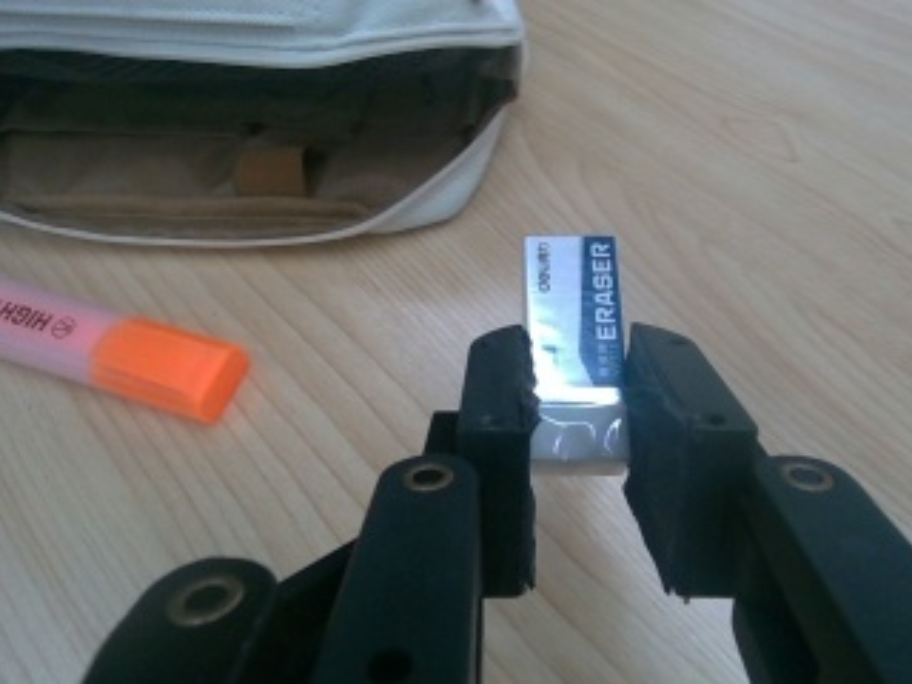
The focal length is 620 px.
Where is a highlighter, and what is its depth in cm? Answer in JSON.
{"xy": [175, 369], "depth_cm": 17.9}
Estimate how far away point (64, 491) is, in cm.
17.8
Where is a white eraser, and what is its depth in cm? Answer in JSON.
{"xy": [571, 277], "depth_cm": 9.5}
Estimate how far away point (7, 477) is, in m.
0.182
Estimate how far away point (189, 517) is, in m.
0.171
